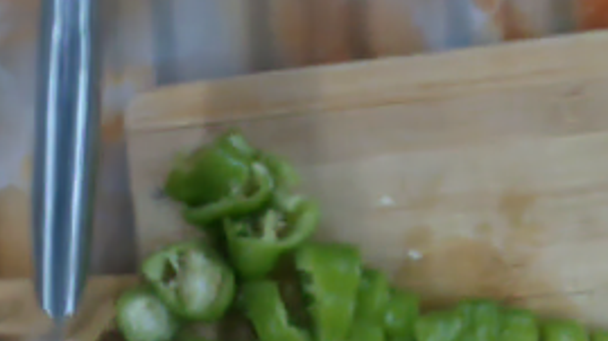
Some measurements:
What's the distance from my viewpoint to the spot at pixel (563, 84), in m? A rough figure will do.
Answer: 0.41 meters or so.
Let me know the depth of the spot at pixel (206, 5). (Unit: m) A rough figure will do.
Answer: It's roughly 0.42 meters from the lens.
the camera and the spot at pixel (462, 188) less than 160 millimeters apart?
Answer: no
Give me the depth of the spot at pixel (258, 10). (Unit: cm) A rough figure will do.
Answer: It's roughly 42 centimeters from the lens.
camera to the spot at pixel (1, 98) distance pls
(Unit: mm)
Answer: Approximately 417 millimeters.
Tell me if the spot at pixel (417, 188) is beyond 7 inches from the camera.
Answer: yes
